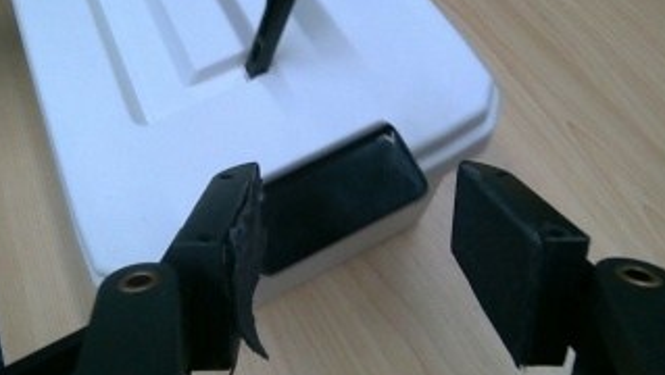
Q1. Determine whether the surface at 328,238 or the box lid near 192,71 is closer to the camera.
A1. the surface at 328,238

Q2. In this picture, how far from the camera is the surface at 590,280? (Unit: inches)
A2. 2.8 inches

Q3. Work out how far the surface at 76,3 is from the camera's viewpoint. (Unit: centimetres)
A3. 20.8 centimetres

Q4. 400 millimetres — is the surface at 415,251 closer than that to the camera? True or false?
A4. true

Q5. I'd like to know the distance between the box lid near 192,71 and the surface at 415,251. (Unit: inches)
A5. 7.3 inches

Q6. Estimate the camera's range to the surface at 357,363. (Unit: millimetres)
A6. 278 millimetres

